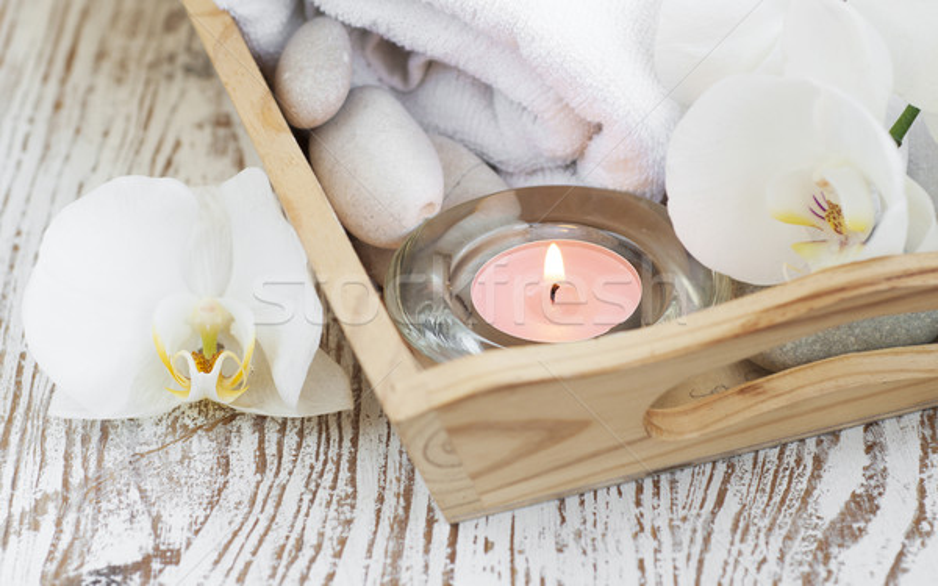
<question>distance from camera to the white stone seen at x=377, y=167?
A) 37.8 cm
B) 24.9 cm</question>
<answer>A</answer>
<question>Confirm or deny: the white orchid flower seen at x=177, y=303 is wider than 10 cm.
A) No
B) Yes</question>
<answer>A</answer>
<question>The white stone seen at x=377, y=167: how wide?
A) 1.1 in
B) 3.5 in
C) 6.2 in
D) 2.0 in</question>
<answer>A</answer>
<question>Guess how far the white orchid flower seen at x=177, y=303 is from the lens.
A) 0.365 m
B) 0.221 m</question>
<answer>A</answer>
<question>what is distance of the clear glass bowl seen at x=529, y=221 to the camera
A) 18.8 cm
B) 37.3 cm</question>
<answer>B</answer>
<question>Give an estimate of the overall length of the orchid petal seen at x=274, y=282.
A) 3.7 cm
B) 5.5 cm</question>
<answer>B</answer>
